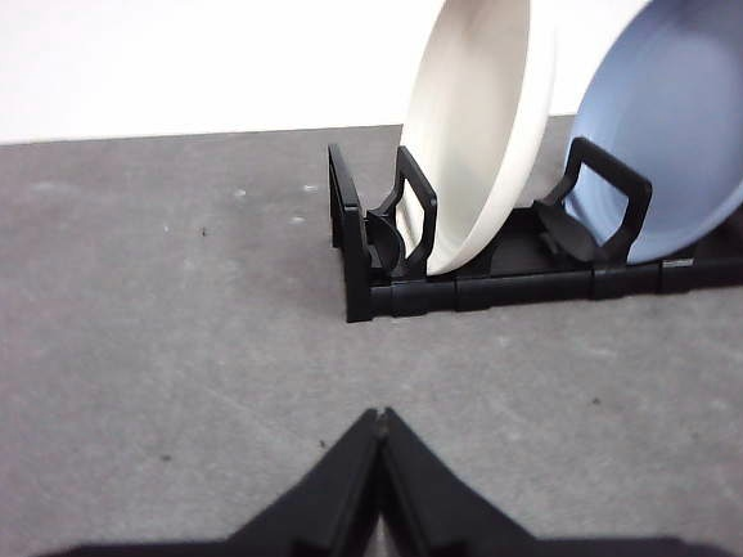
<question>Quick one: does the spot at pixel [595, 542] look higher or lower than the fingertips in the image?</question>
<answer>The spot at pixel [595, 542] is lower in the image.</answer>
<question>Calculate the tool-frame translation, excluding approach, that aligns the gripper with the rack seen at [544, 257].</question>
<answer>Go 121 mm right and 44 mm down.</answer>
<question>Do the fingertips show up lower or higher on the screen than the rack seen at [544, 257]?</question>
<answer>In the image, the fingertips appear lower than the rack seen at [544, 257].</answer>
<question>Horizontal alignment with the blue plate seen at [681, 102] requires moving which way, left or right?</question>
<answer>Right.</answer>
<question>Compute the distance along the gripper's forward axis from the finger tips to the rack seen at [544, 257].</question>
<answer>310 mm more.</answer>
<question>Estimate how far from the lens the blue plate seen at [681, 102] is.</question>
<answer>Around 402 mm.</answer>
